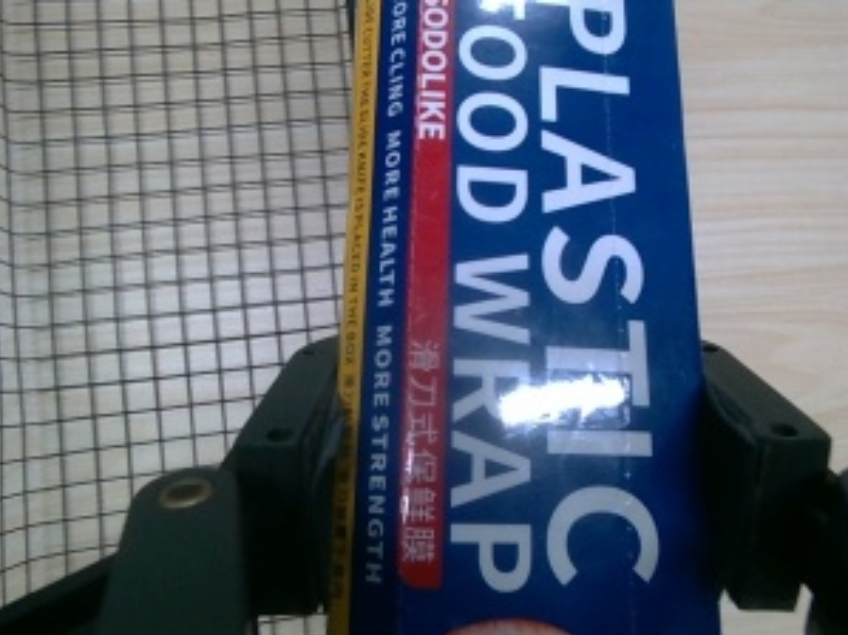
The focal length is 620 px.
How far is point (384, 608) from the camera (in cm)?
7.7
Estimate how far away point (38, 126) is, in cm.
25.8
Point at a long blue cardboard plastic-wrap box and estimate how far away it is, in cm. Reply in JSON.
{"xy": [523, 537], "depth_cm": 8.0}
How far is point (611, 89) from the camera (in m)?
0.098
